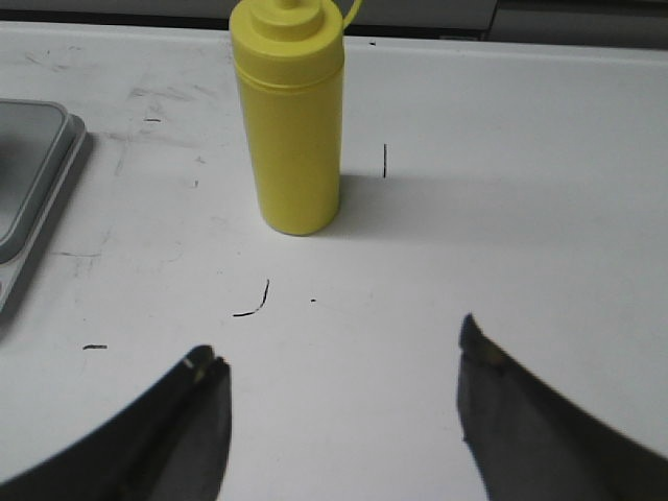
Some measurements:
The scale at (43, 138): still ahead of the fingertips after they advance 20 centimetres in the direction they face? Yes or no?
Yes

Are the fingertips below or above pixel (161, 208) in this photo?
Below

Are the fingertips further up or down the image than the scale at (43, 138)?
Down

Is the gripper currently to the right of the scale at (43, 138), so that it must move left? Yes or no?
Yes

